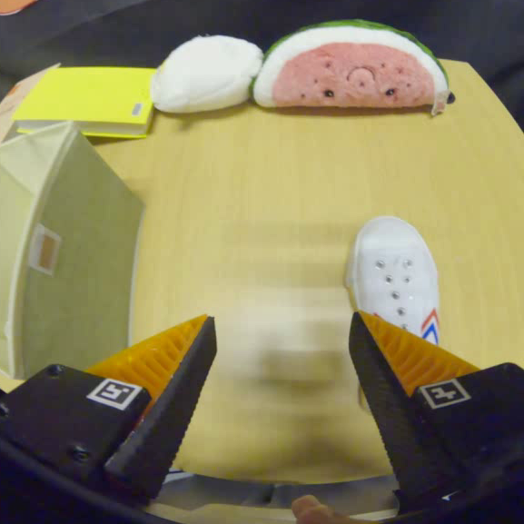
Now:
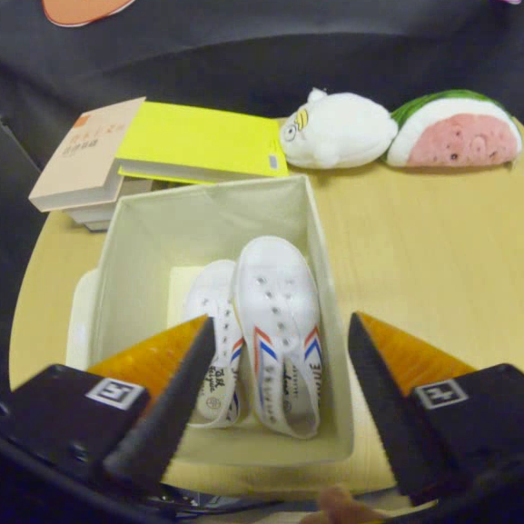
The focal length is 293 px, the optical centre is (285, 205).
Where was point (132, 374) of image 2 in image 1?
on the gripper
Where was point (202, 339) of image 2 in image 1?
on the gripper
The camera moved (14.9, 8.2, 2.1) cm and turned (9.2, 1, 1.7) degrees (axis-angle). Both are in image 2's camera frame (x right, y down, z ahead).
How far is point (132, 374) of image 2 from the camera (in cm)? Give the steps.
Match in image 1: it moves with the camera, so can't triangulate
Depth by eye ~ 8.1 cm
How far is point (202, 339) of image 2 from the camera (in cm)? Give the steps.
Match in image 1: it moves with the camera, so can't triangulate
Depth by eye ~ 12.2 cm
